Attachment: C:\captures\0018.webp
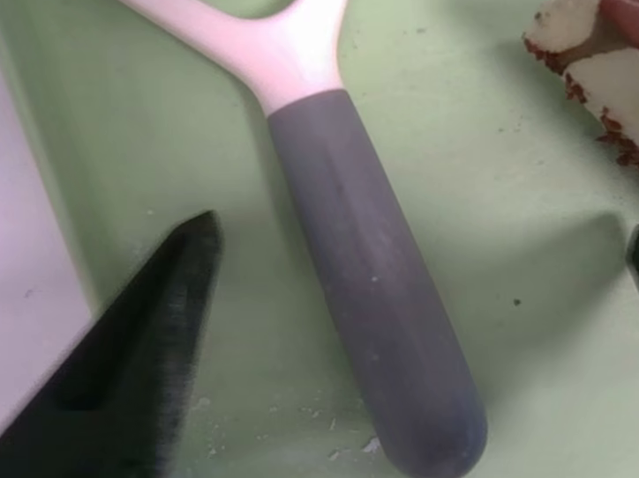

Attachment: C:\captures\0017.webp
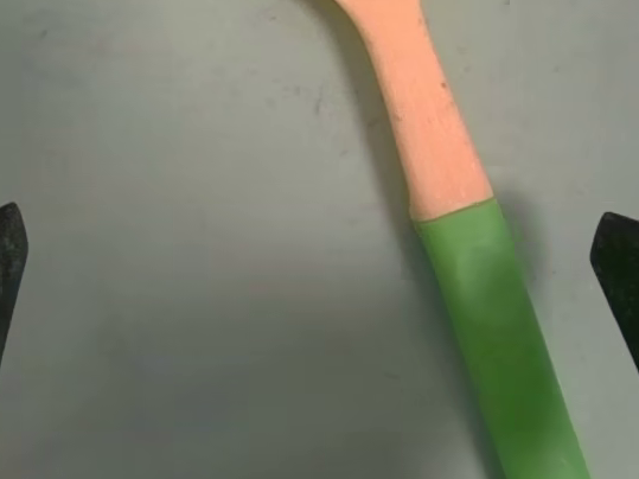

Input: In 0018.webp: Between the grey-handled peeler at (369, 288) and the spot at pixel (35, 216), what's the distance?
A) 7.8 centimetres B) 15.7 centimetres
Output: A
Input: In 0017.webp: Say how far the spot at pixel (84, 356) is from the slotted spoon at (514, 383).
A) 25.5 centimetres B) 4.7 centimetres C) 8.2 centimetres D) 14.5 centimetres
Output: C
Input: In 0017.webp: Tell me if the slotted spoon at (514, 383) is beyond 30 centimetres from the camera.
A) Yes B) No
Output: B
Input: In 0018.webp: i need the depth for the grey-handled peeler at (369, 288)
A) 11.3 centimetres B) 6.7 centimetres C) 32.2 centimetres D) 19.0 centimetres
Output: A
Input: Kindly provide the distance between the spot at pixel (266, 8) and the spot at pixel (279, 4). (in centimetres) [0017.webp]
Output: 0.3 centimetres
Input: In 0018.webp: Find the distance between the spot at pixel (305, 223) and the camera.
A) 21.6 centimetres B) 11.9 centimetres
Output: B
